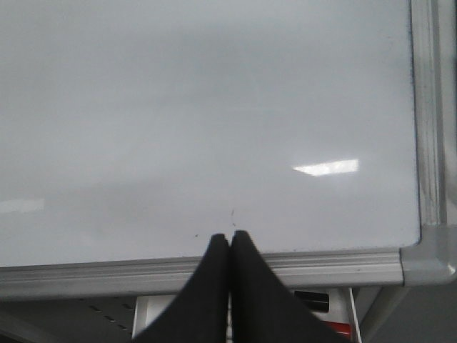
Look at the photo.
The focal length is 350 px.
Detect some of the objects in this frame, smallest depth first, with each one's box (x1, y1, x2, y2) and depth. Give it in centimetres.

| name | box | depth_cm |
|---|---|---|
| black cylindrical object | [294, 291, 329, 312] | 31.8 |
| white drawer | [133, 288, 361, 343] | 31.9 |

